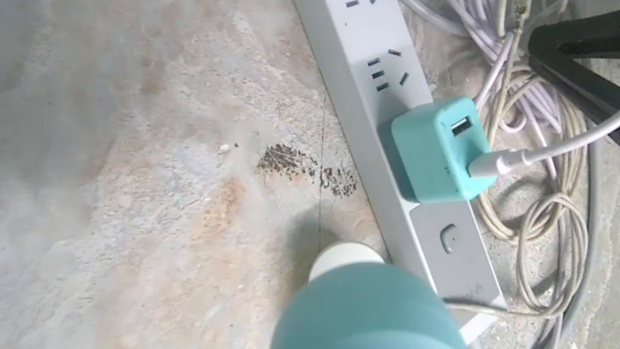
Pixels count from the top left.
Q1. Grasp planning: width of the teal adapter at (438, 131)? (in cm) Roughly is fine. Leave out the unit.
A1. 4

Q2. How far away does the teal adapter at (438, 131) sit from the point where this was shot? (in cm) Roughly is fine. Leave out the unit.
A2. 21

